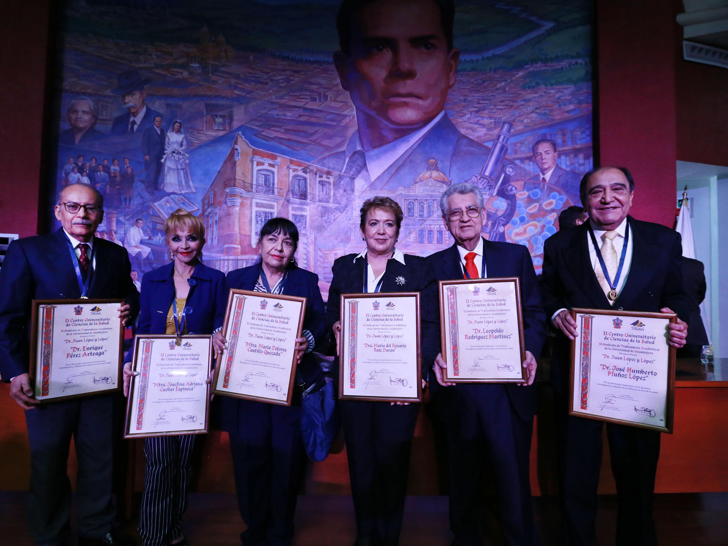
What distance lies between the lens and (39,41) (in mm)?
4801

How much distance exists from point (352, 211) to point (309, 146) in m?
0.99

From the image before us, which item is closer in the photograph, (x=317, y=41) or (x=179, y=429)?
(x=179, y=429)

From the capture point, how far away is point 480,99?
520 cm

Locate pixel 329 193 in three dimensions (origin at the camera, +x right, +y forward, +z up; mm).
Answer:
(-439, 5157, 1005)

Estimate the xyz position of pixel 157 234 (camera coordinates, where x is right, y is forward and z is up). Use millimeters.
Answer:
(-2551, 4989, 469)

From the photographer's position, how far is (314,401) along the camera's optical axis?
7.14ft

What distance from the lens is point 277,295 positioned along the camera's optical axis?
6.65 feet

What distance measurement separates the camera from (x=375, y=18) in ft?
17.0

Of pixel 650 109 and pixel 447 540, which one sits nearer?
pixel 447 540

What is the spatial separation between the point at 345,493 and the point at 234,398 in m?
1.00

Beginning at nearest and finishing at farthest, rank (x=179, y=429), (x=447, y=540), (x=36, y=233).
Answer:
(x=179, y=429), (x=447, y=540), (x=36, y=233)

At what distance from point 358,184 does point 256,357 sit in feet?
11.6

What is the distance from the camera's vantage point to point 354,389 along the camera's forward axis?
1.97 metres

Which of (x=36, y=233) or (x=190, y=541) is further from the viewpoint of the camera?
(x=36, y=233)

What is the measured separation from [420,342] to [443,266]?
1.41ft

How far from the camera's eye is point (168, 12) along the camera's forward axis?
5147 mm

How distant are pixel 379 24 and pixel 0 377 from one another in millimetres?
5265

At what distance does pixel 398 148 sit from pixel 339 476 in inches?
156

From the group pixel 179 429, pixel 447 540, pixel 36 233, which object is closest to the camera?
pixel 179 429

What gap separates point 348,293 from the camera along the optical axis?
2054mm

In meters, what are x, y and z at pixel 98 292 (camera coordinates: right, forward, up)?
(-1.39, 2.12, -0.10)

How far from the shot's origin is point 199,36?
516cm
